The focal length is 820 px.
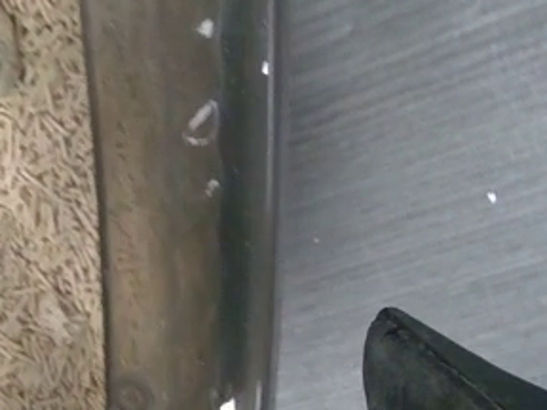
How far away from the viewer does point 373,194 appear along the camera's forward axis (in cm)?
23.0

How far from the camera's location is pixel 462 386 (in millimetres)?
105

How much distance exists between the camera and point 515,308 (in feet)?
0.772

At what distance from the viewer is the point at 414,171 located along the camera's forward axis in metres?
0.228

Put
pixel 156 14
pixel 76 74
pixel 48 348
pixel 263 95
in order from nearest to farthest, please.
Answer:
pixel 156 14, pixel 263 95, pixel 76 74, pixel 48 348

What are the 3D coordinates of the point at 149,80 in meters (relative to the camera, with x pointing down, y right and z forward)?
(-0.021, -0.021, 0.136)

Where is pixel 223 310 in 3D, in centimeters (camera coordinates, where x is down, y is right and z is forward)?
(2.0, -1.0, 15.8)

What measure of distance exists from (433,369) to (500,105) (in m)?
0.125

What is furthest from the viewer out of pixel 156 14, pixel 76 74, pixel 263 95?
pixel 76 74

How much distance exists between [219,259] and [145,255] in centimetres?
1.5

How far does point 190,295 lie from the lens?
0.152 metres

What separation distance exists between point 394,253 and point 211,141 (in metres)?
0.101

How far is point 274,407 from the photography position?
245mm

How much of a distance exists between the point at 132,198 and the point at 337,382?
12.1 centimetres

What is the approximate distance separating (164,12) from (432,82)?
0.350 ft

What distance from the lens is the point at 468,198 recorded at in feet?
0.751

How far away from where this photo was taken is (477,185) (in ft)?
0.748

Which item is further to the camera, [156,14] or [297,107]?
[297,107]

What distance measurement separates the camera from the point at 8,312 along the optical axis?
224mm

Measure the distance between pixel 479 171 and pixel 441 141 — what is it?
13 mm

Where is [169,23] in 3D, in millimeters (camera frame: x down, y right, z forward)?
(-30, -17, 134)

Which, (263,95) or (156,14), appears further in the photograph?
(263,95)

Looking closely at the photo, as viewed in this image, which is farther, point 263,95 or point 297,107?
point 297,107
